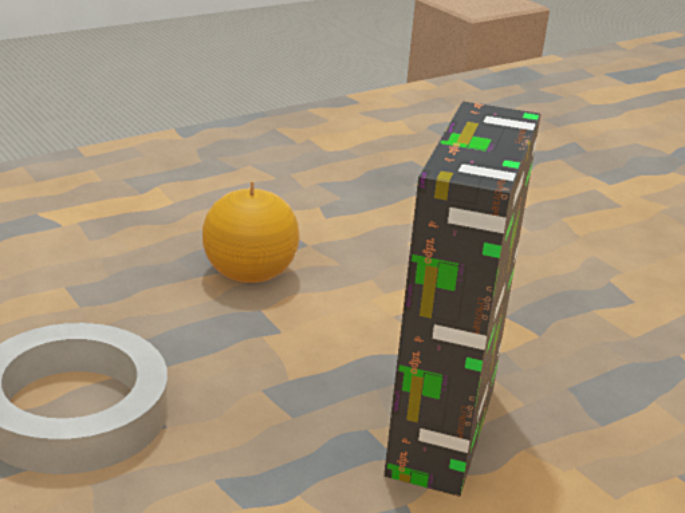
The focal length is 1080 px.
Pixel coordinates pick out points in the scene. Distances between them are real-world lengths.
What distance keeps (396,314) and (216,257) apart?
4.95 inches

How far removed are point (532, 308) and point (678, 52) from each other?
0.615 meters

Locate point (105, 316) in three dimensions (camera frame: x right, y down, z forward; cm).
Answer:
(-15.5, 3.9, 69.7)

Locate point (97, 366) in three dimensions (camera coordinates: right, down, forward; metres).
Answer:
(-0.147, 0.066, 0.640)

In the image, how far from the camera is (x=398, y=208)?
0.862m

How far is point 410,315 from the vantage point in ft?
1.738

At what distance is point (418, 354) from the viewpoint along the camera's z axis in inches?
21.21

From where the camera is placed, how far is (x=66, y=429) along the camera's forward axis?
0.558 m

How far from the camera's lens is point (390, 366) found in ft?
2.206

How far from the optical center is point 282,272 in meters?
0.762

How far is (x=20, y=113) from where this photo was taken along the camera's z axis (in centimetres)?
263.9

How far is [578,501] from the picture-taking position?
578mm

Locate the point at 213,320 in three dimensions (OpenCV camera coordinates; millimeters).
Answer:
(-84, 42, 702)

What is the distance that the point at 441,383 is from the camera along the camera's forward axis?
0.543 metres

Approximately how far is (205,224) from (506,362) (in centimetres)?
21.7
